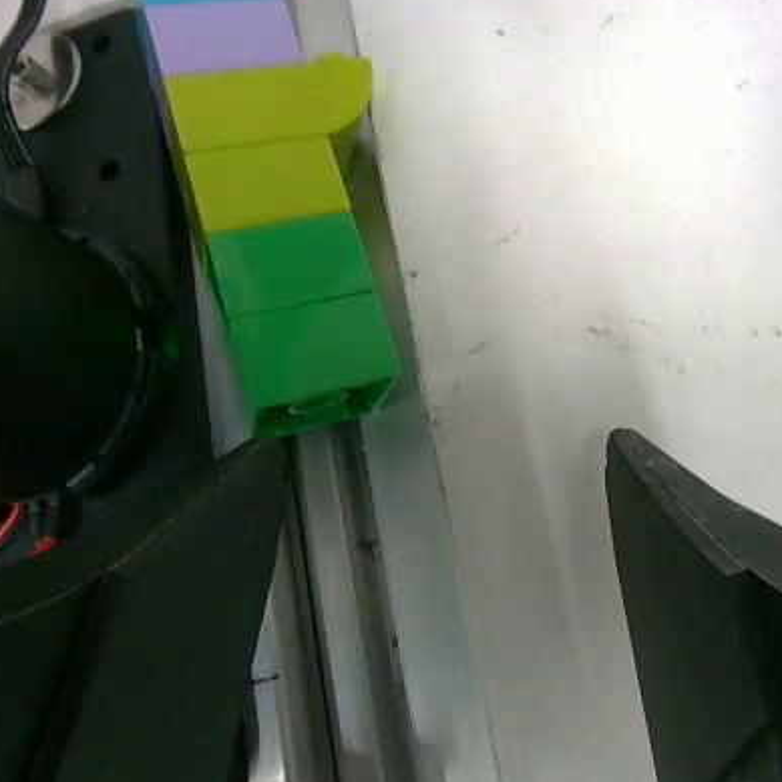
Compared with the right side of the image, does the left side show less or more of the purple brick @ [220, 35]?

more

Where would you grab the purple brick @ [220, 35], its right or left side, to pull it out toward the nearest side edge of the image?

left

